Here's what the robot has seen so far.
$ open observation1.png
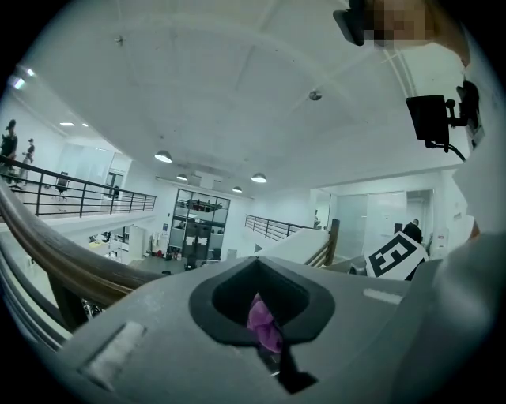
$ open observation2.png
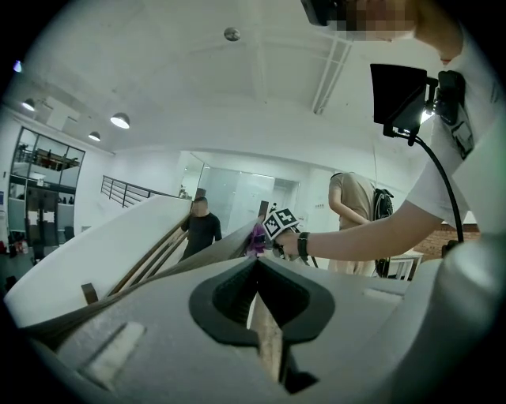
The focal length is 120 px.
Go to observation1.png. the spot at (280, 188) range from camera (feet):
15.0
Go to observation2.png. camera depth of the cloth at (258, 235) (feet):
1.6
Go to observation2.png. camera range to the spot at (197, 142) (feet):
7.6
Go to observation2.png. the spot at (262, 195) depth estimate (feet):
13.2
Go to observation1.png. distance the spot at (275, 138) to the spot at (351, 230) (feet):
13.3
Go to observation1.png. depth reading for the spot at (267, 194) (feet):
19.7
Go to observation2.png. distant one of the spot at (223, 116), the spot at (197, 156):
spot at (197, 156)
